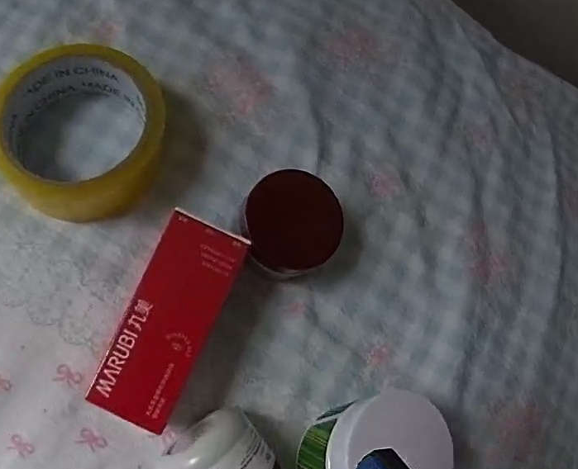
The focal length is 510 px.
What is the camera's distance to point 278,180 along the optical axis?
26.2 cm

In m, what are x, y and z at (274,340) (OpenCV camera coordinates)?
(-0.007, 0.058, 0.278)

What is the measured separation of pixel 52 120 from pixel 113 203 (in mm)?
71

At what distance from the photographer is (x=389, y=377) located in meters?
0.29

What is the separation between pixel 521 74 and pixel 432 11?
90mm

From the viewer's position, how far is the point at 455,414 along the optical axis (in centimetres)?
29.1

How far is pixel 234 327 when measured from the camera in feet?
0.90

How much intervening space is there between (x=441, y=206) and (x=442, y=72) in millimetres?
105

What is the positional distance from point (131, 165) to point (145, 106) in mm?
35

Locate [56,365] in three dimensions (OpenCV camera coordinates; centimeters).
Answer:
(-12.1, 6.9, 24.2)

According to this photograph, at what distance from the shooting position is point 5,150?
22.8cm

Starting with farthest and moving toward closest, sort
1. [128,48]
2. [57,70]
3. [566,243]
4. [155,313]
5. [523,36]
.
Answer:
[523,36]
[566,243]
[128,48]
[57,70]
[155,313]

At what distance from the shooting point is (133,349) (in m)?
0.22

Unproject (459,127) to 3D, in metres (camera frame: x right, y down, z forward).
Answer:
(0.123, -0.076, 0.343)

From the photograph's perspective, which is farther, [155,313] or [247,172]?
[247,172]

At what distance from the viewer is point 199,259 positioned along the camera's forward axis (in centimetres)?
24.0

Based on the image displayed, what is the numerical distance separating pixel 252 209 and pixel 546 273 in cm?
22.3

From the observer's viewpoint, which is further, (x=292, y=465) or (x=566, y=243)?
(x=566, y=243)

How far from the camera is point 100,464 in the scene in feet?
0.78

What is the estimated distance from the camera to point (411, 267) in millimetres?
307

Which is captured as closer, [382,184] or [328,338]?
[328,338]

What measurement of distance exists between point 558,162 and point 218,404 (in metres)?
0.32

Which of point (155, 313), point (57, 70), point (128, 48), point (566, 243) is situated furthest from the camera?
point (566, 243)
